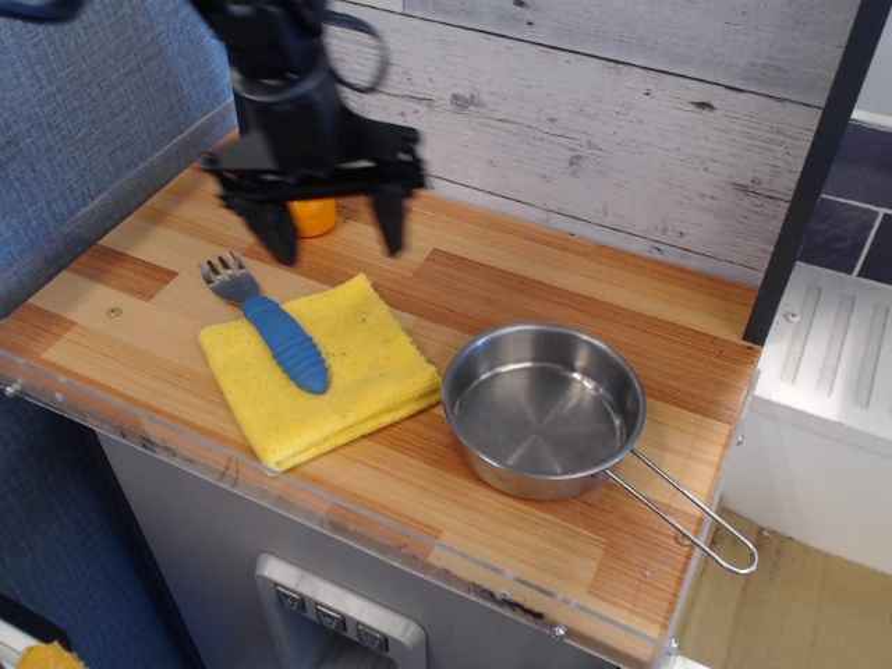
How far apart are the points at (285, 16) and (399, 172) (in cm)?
9.1
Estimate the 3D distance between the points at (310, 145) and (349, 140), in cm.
2.1
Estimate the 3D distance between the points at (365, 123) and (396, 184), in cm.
3.2
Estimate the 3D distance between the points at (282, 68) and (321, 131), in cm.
3.4
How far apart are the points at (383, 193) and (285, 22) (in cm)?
9.2
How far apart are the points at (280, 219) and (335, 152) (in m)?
0.060
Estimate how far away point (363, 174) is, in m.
0.395
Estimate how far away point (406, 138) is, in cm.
37.9
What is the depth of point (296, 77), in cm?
34.0
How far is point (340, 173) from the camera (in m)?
0.398
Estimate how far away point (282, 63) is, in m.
0.335
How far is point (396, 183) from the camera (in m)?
0.385
